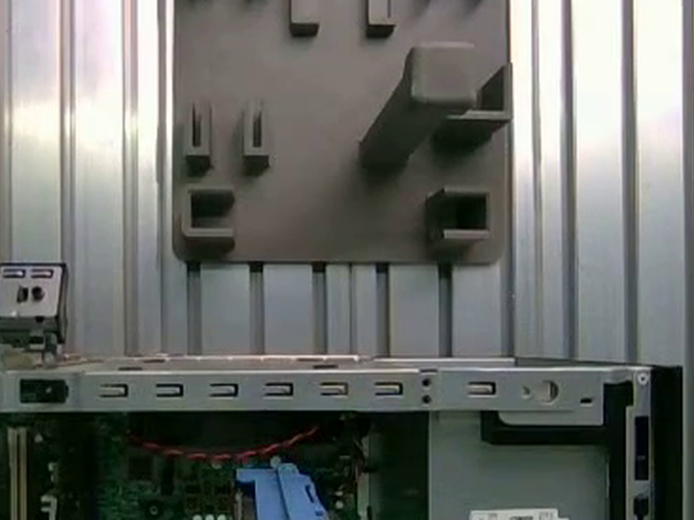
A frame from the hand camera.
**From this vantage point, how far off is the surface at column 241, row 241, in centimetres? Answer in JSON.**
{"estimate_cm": 46.3}

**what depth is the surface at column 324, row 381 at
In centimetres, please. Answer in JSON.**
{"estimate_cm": 29.8}

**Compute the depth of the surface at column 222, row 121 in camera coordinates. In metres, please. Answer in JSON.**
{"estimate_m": 0.468}

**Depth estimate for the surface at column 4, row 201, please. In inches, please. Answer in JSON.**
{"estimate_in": 17.8}

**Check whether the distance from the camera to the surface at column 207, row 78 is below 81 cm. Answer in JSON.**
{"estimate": true}

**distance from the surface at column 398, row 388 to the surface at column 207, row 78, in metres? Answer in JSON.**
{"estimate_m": 0.258}

